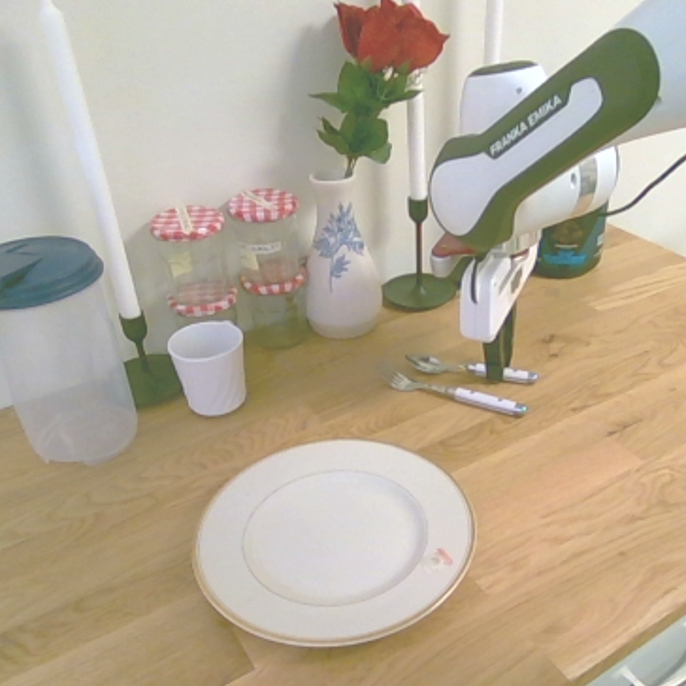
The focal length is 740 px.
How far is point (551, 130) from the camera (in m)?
0.530
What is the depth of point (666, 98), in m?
0.474
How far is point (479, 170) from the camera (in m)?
0.596
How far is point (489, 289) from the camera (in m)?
0.743
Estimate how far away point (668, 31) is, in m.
0.459
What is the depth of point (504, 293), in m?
0.794
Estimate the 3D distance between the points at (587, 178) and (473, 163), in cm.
11.3
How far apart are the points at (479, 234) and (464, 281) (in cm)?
12.3
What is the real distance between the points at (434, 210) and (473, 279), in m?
0.102
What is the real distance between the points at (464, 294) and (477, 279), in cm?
2.1
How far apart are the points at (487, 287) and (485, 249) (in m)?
0.097
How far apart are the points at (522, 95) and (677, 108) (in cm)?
22.4
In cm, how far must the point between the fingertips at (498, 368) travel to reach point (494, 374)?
2.9
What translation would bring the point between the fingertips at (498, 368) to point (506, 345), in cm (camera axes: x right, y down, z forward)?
0.9, -2.8, 0.0
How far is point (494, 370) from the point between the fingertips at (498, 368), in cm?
3.2
